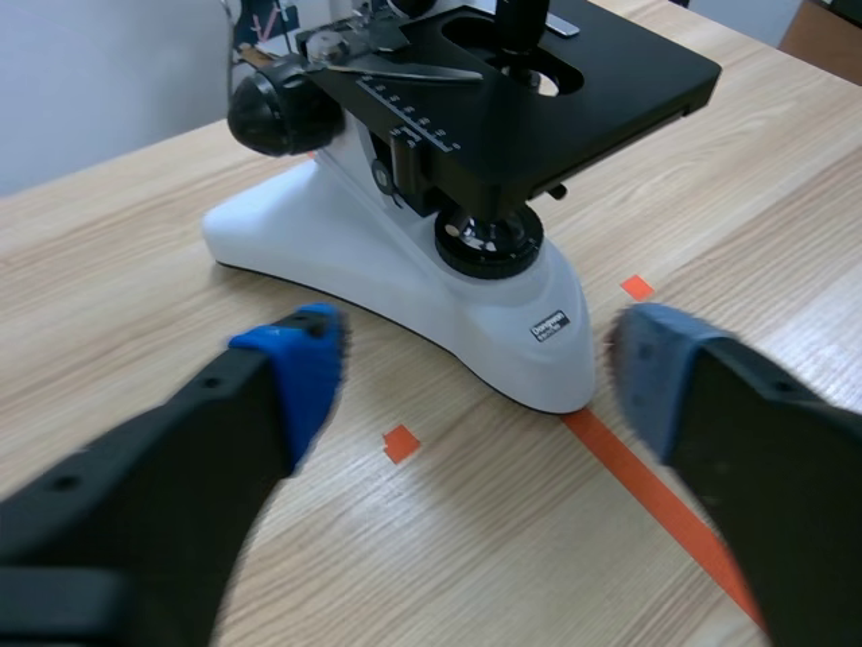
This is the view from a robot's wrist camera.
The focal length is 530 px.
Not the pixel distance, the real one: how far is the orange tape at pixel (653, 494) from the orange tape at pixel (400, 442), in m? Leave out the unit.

0.151

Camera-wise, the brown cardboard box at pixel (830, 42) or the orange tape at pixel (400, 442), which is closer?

orange tape

